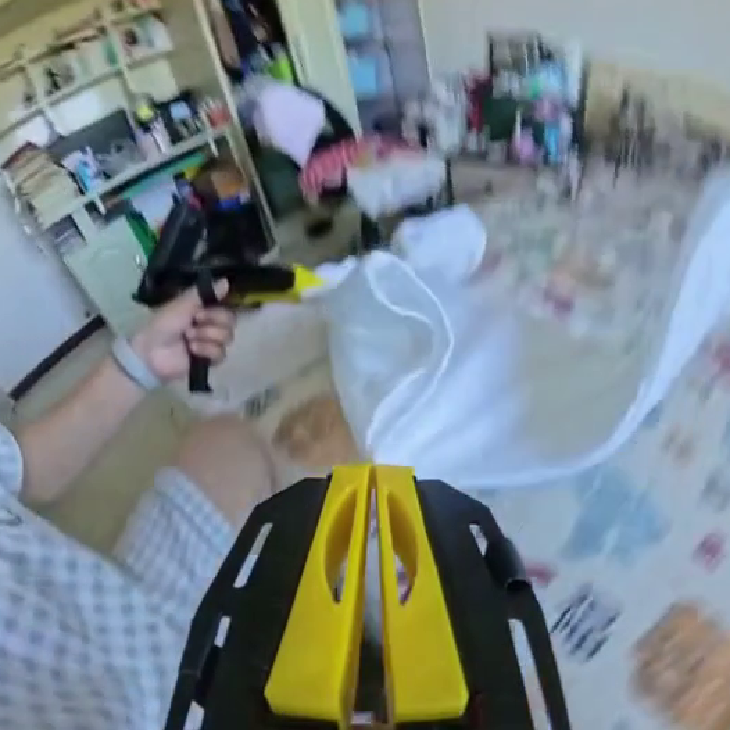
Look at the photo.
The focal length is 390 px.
Which is closer to the camera if you compare the point at (39, 403) and the point at (194, 528)?

The point at (194, 528) is nearer.

What's the camera's distance to the point at (204, 314)? [centimetres]

Roughly 42.2 centimeters.

need distance the point at (422, 648) to the point at (246, 687)
[centimetres]

My estimate is 3.2 centimeters.

Which is the closer of the two, the point at (246, 687) or the point at (308, 124)?

The point at (246, 687) is nearer.

how far away is the point at (422, 648) from the camera in this shot
[centimetres]

Approximately 5.6 centimeters.

What's the camera's distance to the point at (346, 138)? [centimetres]

Close to 189.1 centimeters.

Could you work out the distance between the point at (346, 138) and the point at (39, 403)? [centimetres]

Roughly 243.9 centimeters.

